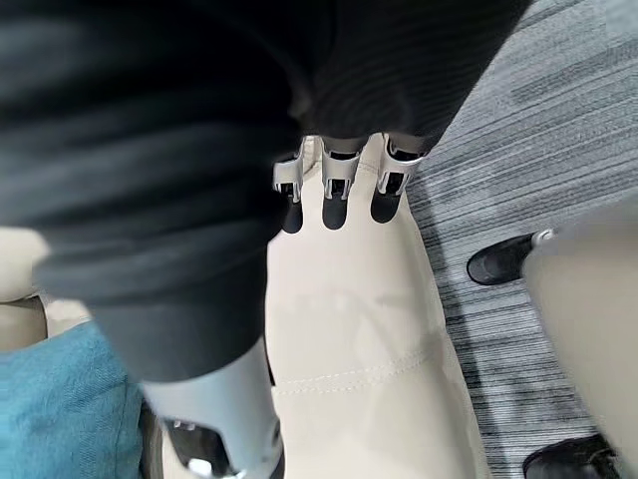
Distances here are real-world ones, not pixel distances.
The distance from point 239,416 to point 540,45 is 73cm.
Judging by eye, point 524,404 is 51cm from the camera.
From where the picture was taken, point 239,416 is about 7cm away.
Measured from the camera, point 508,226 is 53cm away.
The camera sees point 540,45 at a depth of 52cm.
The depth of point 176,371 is 6cm.
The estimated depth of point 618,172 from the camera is 47cm.
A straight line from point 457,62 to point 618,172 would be 61cm long.
